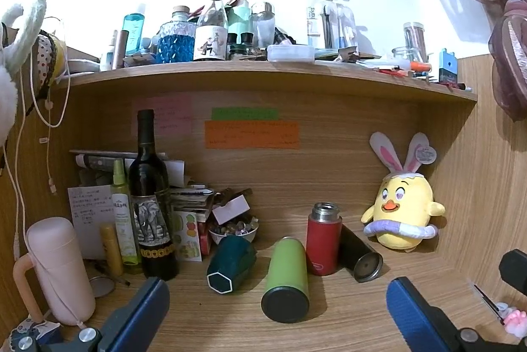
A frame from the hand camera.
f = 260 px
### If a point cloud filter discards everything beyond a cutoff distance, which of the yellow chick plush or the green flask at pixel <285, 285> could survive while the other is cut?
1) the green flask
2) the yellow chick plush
1)

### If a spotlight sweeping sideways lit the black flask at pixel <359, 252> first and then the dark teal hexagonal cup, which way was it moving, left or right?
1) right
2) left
2)

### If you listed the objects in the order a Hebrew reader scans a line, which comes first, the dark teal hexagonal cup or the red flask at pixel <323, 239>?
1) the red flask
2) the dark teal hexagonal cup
1)

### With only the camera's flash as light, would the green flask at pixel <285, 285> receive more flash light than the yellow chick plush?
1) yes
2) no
1)

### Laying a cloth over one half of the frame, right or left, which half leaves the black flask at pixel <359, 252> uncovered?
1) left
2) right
1)

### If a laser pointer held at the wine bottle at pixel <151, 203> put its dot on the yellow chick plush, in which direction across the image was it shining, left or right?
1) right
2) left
1)

